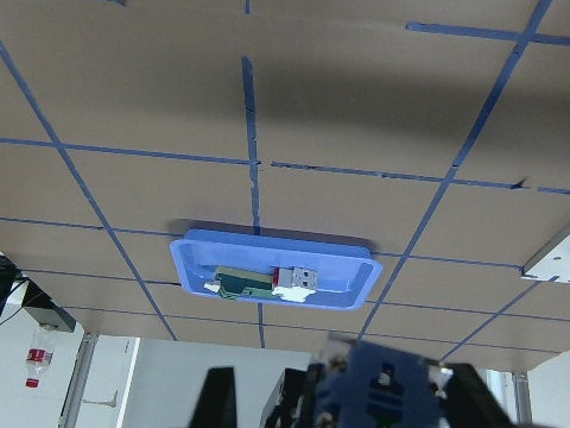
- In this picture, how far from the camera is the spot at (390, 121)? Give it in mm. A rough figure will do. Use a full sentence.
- In camera coordinates, the spot at (390, 121) has a depth of 580 mm.
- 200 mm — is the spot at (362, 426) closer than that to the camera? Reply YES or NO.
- YES.
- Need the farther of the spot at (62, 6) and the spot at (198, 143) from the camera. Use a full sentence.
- Of the spot at (62, 6) and the spot at (198, 143), the camera is farther from the spot at (198, 143).
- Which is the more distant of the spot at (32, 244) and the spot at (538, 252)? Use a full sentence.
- Looking at the spot at (32, 244) and the spot at (538, 252), the one further back is the spot at (32, 244).
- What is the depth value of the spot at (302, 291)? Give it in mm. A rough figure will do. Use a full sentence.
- Relative to the camera, the spot at (302, 291) sits at a depth of 985 mm.
